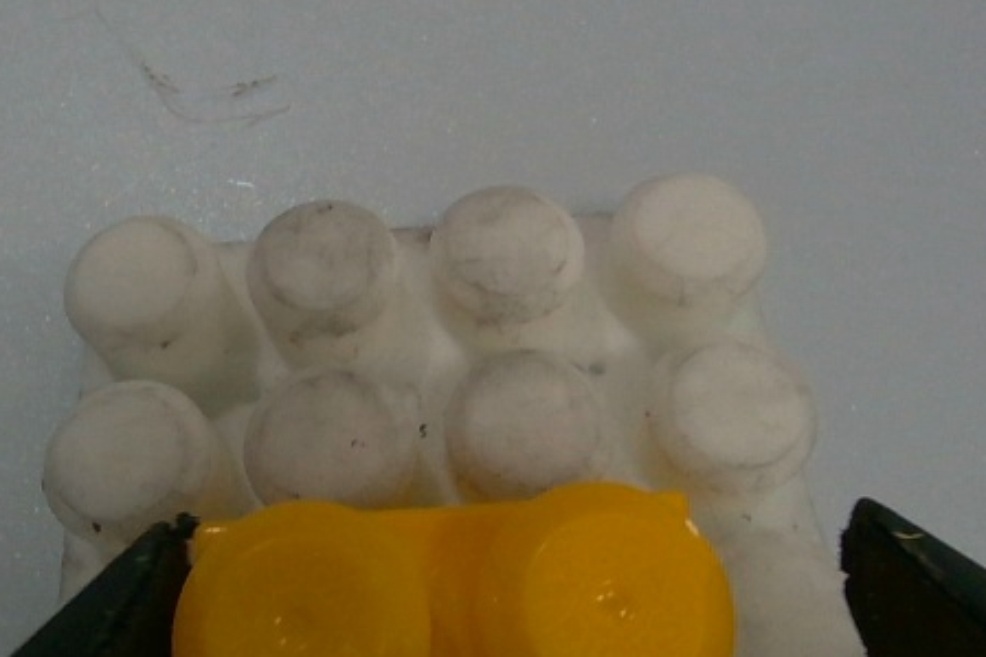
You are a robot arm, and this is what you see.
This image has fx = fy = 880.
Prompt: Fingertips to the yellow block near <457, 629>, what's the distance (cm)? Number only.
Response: 1.5

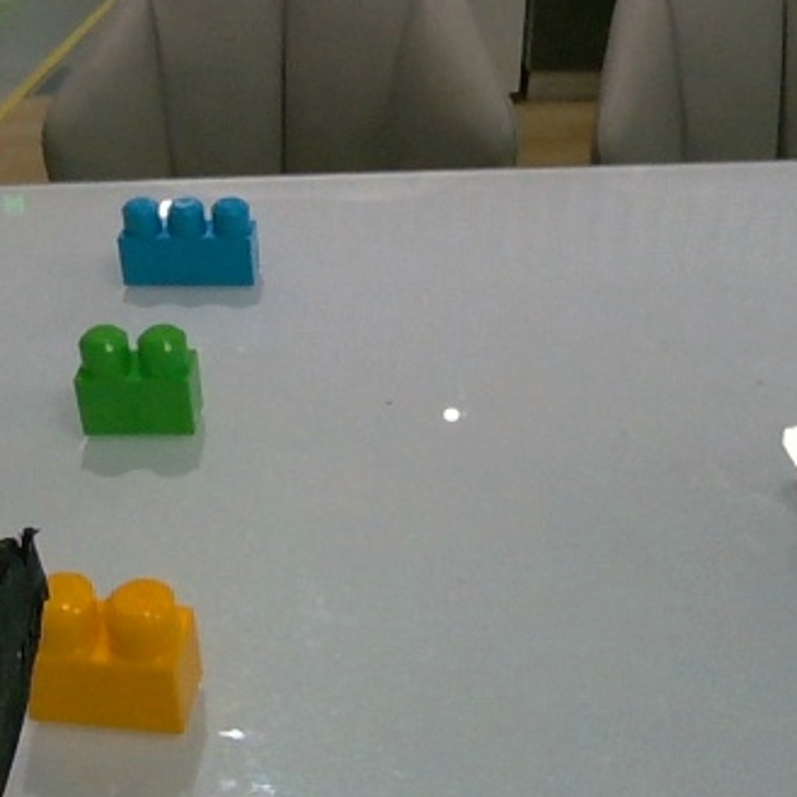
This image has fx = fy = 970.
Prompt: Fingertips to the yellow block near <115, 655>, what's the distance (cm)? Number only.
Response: 29.8

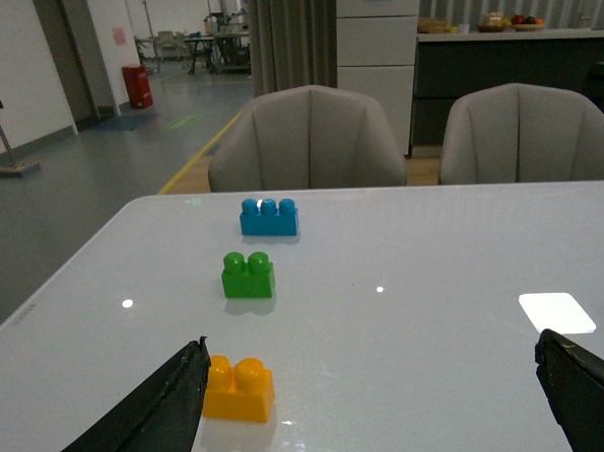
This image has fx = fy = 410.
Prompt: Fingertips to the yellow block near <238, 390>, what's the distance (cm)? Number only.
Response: 29.9

